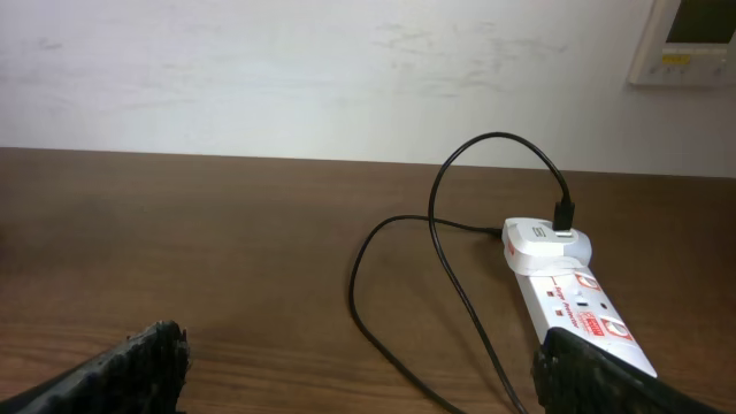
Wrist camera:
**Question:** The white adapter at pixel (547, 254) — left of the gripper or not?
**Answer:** no

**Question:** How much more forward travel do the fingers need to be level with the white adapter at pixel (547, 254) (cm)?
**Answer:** approx. 21.1 cm

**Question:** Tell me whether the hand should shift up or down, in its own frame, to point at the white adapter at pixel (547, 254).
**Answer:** down

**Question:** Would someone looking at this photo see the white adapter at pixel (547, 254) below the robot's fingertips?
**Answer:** no

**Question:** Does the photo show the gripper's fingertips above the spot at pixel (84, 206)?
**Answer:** no

